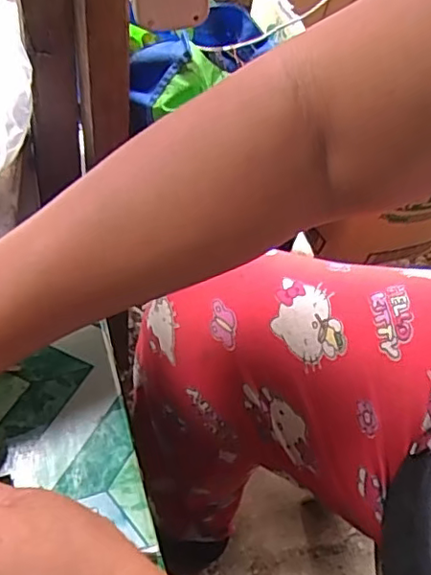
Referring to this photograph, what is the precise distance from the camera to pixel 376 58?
0.244m

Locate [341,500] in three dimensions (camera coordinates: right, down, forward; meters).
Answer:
(0.092, 0.155, 0.427)

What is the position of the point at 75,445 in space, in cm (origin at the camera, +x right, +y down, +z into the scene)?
(-7.4, 8.3, 31.0)

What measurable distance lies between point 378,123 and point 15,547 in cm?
22.8

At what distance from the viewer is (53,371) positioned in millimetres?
332

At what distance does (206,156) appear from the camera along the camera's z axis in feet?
0.891

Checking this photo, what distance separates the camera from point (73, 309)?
281 mm

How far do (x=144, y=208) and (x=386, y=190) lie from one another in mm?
116

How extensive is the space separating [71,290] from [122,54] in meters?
0.311

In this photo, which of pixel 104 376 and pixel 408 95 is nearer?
pixel 408 95

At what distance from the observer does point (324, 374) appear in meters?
0.398

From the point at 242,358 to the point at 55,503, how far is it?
186mm

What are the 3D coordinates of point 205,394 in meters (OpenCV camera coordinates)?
(-0.007, 0.079, 0.436)

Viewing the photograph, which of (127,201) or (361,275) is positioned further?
(361,275)

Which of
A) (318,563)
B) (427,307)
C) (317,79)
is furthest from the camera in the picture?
(318,563)

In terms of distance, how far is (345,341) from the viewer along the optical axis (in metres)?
0.401

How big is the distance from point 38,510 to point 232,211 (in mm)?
156

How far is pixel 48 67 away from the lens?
52.8 centimetres

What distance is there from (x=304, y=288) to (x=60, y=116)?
32.3cm

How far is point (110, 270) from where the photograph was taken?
27.6 centimetres

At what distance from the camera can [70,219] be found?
281 mm

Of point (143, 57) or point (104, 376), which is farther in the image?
point (143, 57)

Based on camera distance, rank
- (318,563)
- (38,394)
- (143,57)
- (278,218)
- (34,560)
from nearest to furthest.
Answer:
(34,560)
(278,218)
(38,394)
(143,57)
(318,563)
